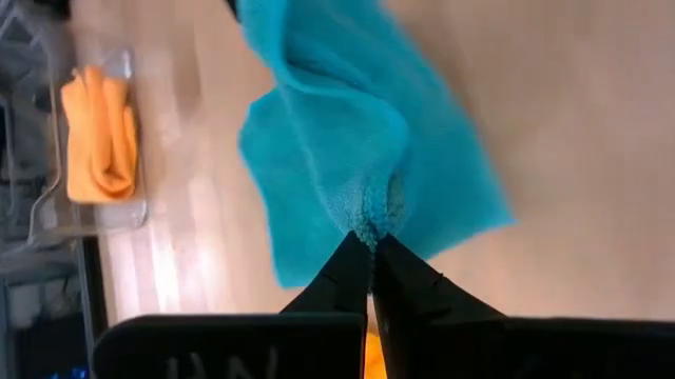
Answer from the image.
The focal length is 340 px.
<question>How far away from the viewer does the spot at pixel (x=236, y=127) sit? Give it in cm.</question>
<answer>approximately 30.4 centimetres</answer>
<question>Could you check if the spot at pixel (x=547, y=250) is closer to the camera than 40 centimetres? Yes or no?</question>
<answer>yes</answer>
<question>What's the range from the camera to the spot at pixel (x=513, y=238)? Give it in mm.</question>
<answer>approximately 177 millimetres</answer>
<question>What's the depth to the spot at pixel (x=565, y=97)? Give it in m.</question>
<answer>approximately 0.163 metres</answer>
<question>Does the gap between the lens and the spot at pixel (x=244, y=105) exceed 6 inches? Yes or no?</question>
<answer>yes</answer>
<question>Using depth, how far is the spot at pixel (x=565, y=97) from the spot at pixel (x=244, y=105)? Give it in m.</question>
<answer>approximately 0.237 metres</answer>
